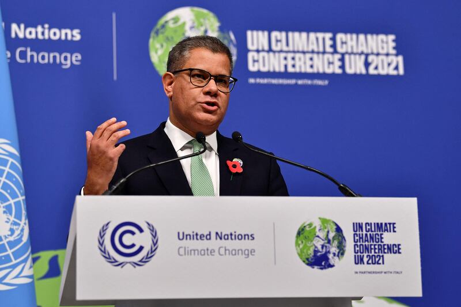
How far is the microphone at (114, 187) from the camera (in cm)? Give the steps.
Edge pixels: (106, 195), (206, 137)
Real size parallel to the image plane ~ 32.6 cm
Size in the image = sqrt((206 - 106)**2 + (195 - 137)**2) = 116 px
Focal length ~ 1270 px
Depth = focal length * real size / size in the image = 1270 * 32.6 / 116 = 356.9 cm
